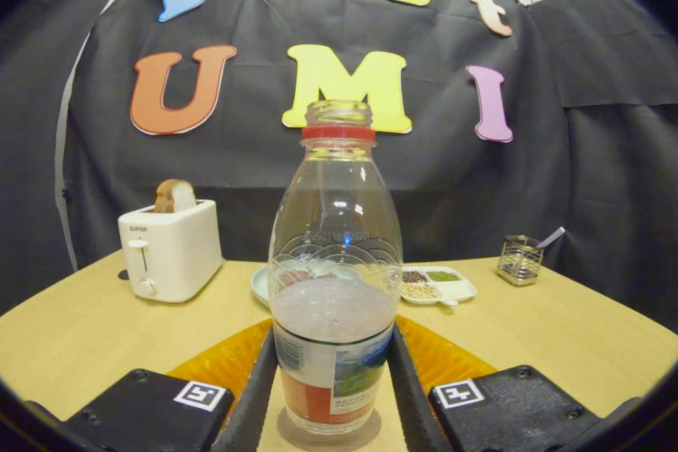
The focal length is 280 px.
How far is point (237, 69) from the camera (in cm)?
65.9
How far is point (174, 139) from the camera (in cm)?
67.0
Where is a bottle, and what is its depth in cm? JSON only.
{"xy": [335, 236], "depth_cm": 9.9}
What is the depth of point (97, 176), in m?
0.645
